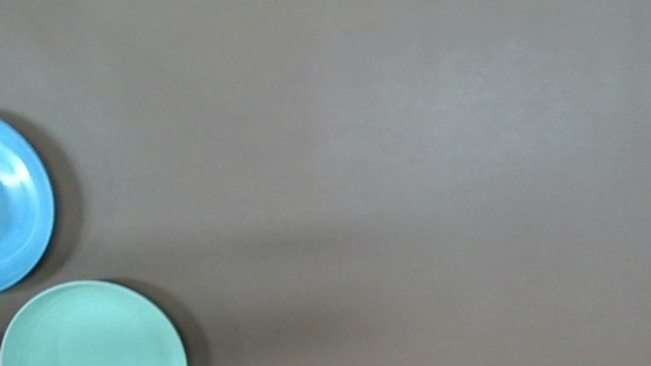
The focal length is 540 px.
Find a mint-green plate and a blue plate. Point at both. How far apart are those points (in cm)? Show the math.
Mint-green plate: at (93, 361), depth ≈ 58.1 cm
Blue plate: at (4, 170), depth ≈ 54.4 cm
Difference across the image ≈ 21.5 cm
Depth difference = 58.1 − 54.4 = 3.7 cm
Distance = √(difference across the image² + depth difference²) = √(21.5² + 3.7²) = 21.8 cm
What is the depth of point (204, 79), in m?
0.551
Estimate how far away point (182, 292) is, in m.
0.585
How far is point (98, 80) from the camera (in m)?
0.547
